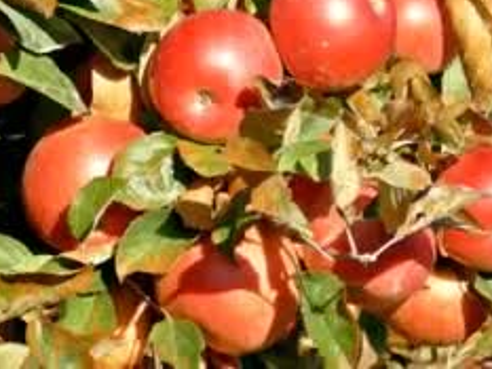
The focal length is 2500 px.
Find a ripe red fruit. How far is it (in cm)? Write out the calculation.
Position in the image: (235, 292)
Edge pixels: (157, 289), (296, 294)
Size in the image = √((296 - 157)² + (294 - 289)²) = 139 px
True size ≈ 8.0 cm
Depth = focal length · true size / size in the image = 2500 · 8.0 / 139 = 143.9 cm
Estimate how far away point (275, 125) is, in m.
1.393
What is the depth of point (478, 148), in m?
1.504
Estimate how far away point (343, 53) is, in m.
1.419
